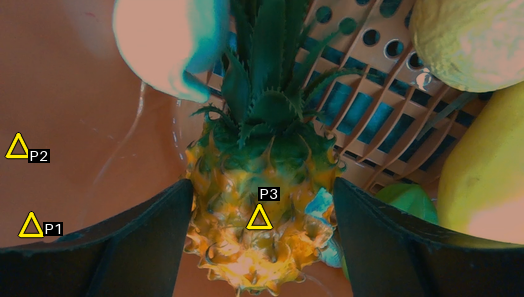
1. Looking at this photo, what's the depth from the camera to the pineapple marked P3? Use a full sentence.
The range from the camera to the pineapple marked P3 is 4.9 inches.
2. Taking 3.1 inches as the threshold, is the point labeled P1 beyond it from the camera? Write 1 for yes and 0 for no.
1
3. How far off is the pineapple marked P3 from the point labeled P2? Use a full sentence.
The actual distance between the point labeled P2 and the pineapple marked P3 is close to 4.8 inches.
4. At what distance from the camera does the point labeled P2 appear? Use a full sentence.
The scene depth at the point labeled P2 is 5.0 inches.
